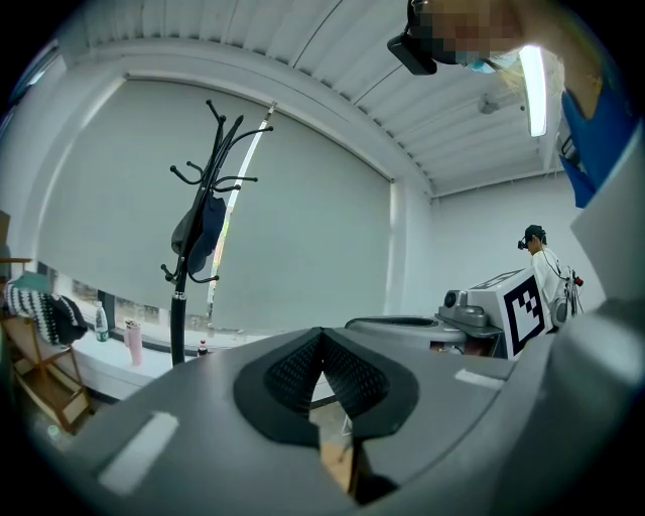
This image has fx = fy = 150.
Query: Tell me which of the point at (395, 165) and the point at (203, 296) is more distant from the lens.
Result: The point at (395, 165)
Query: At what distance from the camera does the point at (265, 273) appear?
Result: 105.5 centimeters
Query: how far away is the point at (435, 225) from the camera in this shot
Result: 231.1 centimeters
